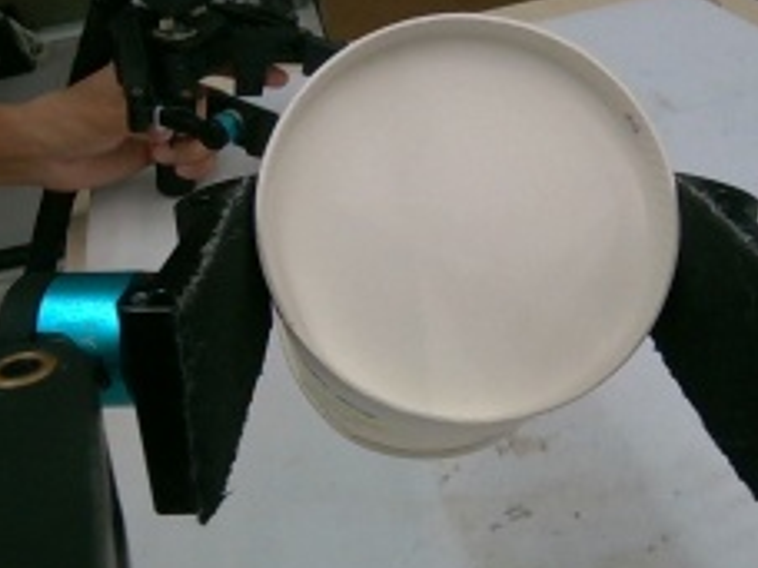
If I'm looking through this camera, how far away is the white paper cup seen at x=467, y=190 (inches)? 3.9 inches.
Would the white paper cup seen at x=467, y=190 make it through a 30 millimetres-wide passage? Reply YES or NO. NO.
